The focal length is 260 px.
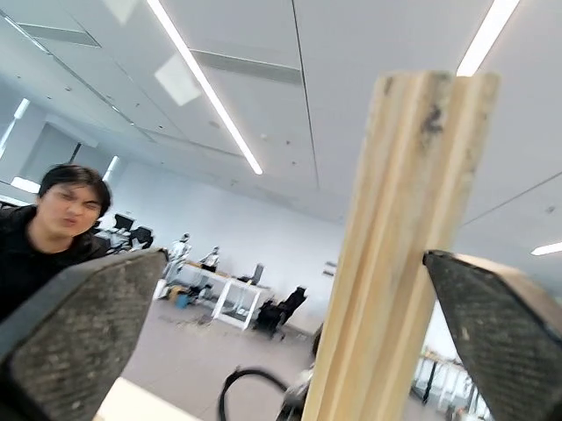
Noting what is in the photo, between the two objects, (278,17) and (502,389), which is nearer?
(502,389)

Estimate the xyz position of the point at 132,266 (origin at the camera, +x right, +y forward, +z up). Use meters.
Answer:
(-0.042, 0.071, -0.009)

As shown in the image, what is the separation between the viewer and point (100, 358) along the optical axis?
6.2 centimetres

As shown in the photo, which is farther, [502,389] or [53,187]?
[53,187]

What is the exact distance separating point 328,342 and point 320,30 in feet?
6.41

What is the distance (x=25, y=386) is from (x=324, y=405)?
116mm

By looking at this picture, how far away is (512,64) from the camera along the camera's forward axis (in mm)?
1425

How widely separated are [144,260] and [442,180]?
103 millimetres

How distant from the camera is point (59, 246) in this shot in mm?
815

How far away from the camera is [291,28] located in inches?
65.59

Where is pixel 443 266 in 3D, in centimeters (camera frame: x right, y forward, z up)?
(4.6, 8.0, -1.1)

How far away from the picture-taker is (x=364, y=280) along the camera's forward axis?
10.6 cm

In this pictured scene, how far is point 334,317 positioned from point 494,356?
6.2 cm

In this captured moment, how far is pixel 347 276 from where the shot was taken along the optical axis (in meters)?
0.11

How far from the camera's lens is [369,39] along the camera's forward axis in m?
1.55

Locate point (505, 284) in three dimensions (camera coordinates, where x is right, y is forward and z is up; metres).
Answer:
(0.049, 0.060, -0.012)

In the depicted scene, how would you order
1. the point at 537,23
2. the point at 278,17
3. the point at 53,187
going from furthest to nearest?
the point at 278,17 > the point at 537,23 > the point at 53,187

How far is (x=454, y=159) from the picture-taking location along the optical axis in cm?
9.6

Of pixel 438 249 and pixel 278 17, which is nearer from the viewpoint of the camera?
pixel 438 249

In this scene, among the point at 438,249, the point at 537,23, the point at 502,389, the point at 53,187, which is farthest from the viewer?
the point at 537,23

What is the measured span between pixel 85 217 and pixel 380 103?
954 mm

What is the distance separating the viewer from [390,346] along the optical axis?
107 millimetres

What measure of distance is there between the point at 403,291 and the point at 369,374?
1.64 inches
